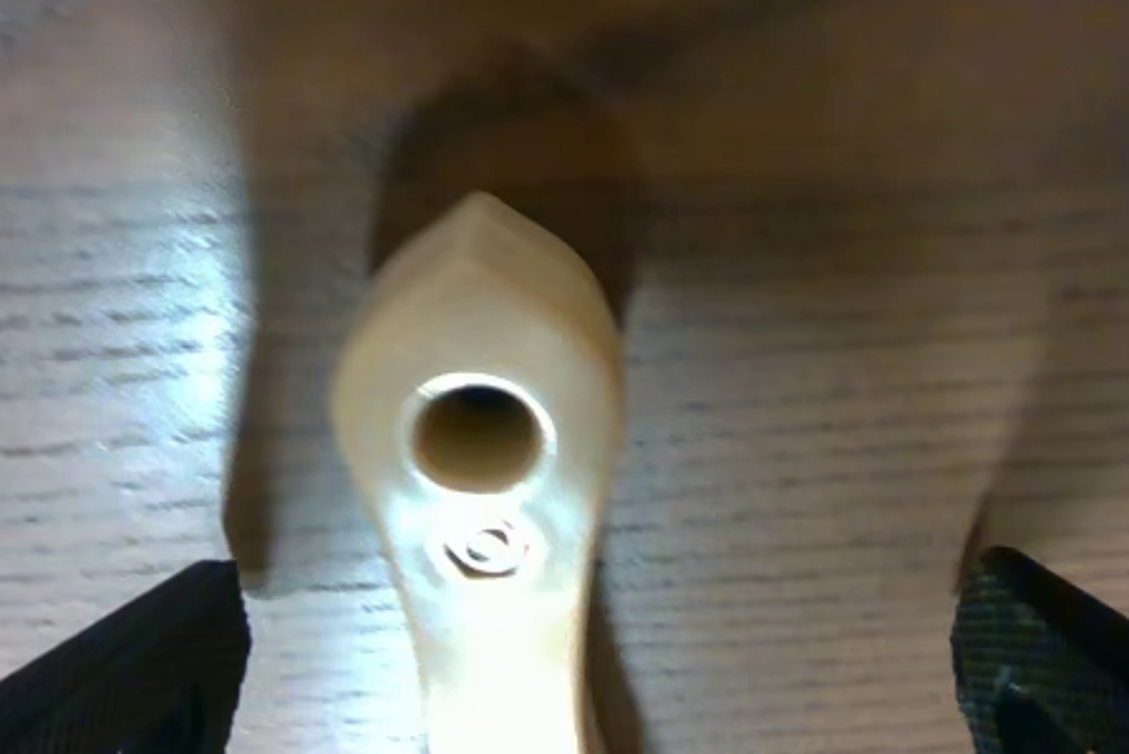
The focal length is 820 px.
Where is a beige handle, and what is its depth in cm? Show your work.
Location: (480, 369)
Endpoints: (359, 489), (608, 489)
Size in the image = 608 - 359 = 249 px
Actual size: about 2.2 cm
Distance = focal length * actual size / size in the image = 820 * 2.2 / 249 = 7.2 cm
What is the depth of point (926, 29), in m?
0.068
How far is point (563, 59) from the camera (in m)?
0.070
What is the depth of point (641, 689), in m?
0.108
